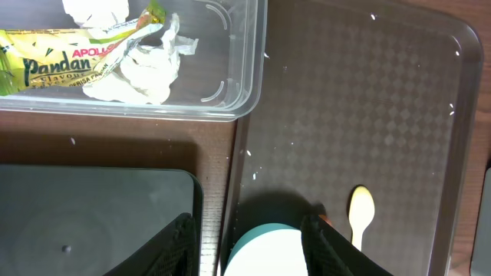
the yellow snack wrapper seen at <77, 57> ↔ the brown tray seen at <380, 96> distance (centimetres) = 31.8
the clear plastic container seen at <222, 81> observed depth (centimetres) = 26.7
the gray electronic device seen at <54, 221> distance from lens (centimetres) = 24.7
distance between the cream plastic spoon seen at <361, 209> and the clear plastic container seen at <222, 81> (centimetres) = 22.8
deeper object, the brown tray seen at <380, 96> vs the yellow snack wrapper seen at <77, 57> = brown tray
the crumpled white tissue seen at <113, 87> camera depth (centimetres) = 20.6
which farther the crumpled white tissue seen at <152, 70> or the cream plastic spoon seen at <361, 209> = cream plastic spoon
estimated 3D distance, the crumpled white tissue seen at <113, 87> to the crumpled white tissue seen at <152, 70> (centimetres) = 3.5
